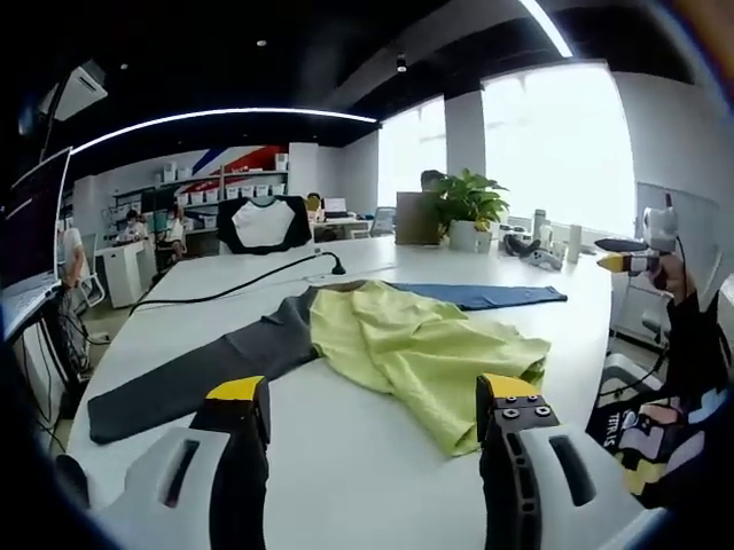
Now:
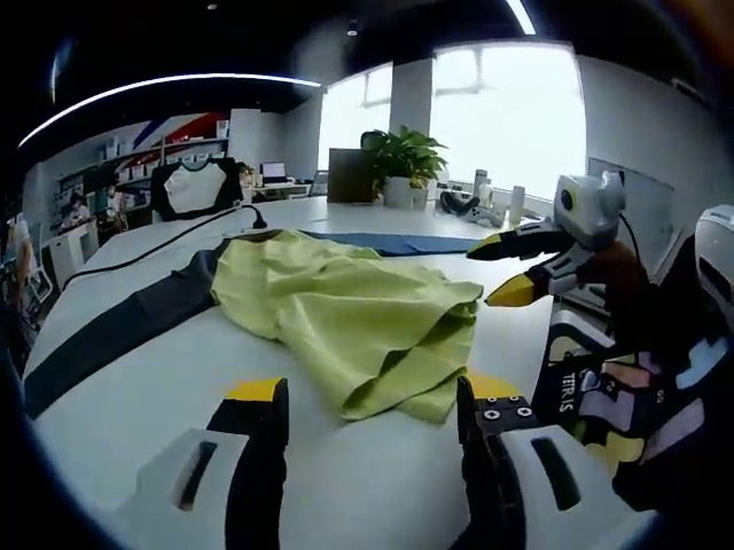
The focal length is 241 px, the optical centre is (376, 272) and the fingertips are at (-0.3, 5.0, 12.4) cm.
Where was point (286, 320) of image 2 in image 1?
[396, 377]
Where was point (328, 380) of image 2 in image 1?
[441, 428]
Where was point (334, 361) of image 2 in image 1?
[443, 413]
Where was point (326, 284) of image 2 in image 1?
[422, 343]
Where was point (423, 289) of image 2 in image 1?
[504, 347]
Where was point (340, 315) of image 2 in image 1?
[441, 373]
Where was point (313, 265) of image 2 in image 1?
[409, 323]
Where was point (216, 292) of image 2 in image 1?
[319, 346]
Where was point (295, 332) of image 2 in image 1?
[409, 389]
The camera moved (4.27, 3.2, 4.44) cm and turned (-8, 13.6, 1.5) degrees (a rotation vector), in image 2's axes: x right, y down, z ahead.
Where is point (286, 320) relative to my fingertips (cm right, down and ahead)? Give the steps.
In image 1: (396, 377)
Lens distortion: too large to triangulate
Estimated depth ≈ 18.7 cm
Right of the camera ≈ -7.5 cm
Down from the camera ≈ 4.0 cm
From the fingertips = (right, down, depth) − fingertips = (-7.5, 4.0, 18.7) − (-0.3, 5.0, 12.4) = (-7.2, -1.0, 6.3) cm
If I closed now, would that point be between the fingertips? no
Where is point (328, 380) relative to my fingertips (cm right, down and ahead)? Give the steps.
In image 1: (441, 428)
Lens distortion: too large to triangulate
Estimated depth ≈ 13.1 cm
Right of the camera ≈ -2.8 cm
Down from the camera ≈ 6.5 cm
From the fingertips = (right, down, depth) − fingertips = (-2.8, 6.5, 13.1) − (-0.3, 5.0, 12.4) = (-2.5, 1.5, 0.7) cm
If I closed now, would that point be between the fingertips? maybe
